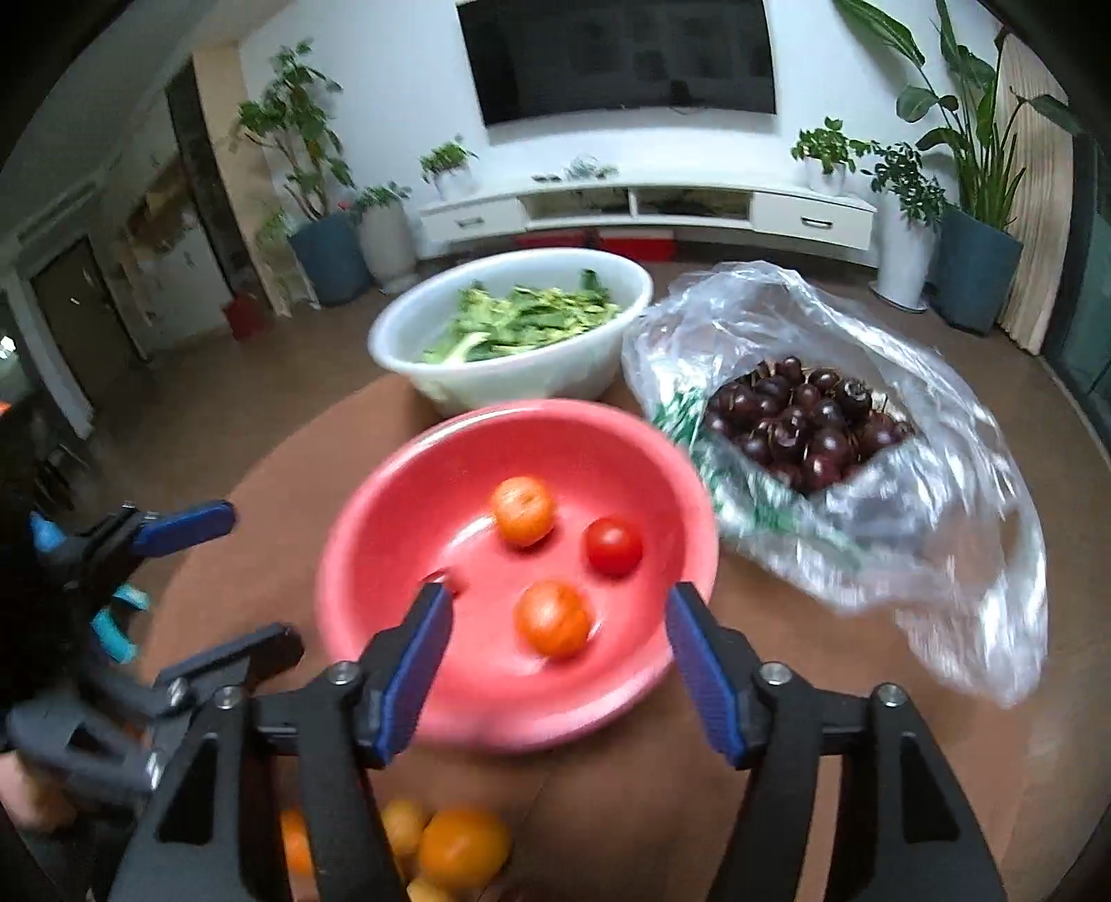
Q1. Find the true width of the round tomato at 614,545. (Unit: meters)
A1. 0.030 m.

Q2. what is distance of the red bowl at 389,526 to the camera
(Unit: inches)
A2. 9.2 in.

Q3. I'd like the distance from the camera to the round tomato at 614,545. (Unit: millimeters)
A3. 215 mm.

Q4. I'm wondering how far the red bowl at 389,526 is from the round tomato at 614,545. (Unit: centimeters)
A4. 12.9 cm.

